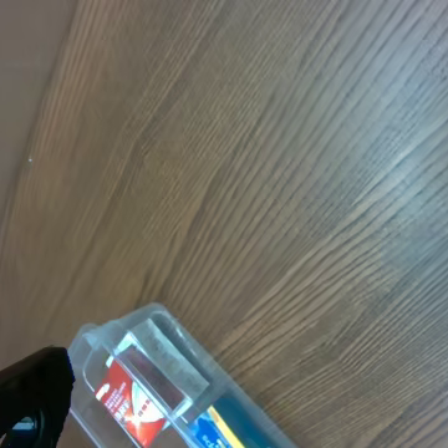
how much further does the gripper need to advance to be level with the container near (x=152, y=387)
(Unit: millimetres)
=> About 245 millimetres.
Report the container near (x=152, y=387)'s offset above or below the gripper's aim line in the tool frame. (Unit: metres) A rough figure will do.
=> Down 0.27 metres.
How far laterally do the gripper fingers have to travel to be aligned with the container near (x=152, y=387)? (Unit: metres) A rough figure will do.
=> Left 0.11 metres.
